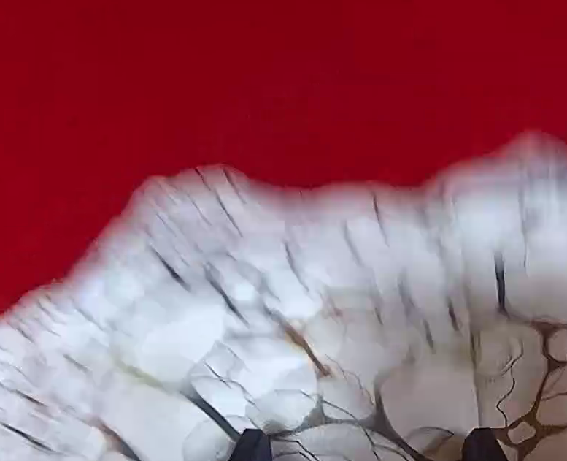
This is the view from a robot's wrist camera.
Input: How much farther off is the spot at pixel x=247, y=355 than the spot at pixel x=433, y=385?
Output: Just about 37mm.
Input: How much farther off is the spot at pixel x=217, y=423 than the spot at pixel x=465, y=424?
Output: Just about 36mm.
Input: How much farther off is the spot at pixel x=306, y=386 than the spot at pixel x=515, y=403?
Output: Just about 36mm.
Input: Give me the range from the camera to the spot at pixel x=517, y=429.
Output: Roughly 111mm from the viewpoint.
